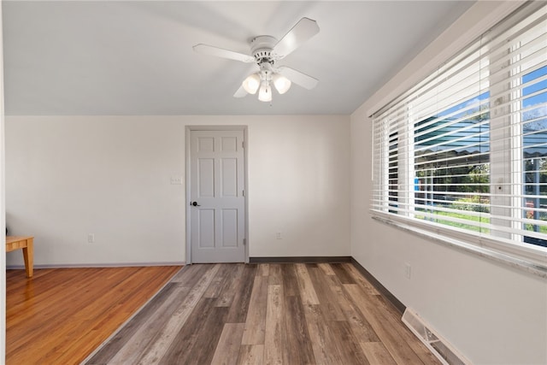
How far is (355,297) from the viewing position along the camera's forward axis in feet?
7.97

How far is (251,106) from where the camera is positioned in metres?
3.14

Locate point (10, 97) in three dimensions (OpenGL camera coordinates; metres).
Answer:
(-3.09, 0.99, -2.77)

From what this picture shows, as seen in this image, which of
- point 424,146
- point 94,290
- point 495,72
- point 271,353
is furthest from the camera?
point 94,290

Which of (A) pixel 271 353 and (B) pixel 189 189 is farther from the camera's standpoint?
(B) pixel 189 189

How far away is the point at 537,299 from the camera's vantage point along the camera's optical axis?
1.06 meters

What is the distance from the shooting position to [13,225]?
342 centimetres

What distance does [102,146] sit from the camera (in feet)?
11.5

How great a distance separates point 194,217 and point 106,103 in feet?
6.20

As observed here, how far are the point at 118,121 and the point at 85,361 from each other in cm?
301

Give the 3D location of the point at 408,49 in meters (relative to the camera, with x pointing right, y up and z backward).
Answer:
(1.05, 1.04, -1.83)

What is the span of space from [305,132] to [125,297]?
305 centimetres

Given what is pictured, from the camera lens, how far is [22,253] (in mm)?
3330

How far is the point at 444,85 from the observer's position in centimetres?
171

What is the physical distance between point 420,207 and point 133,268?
3691 millimetres

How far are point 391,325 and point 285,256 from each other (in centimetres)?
179

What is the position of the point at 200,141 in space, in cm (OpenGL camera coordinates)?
(-112, 63, -362)

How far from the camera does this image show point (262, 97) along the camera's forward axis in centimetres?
190

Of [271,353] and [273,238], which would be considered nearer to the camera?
[271,353]

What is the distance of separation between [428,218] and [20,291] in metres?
4.36

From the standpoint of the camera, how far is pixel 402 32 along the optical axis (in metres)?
1.62

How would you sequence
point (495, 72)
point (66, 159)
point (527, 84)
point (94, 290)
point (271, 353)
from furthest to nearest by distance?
point (66, 159), point (94, 290), point (271, 353), point (495, 72), point (527, 84)
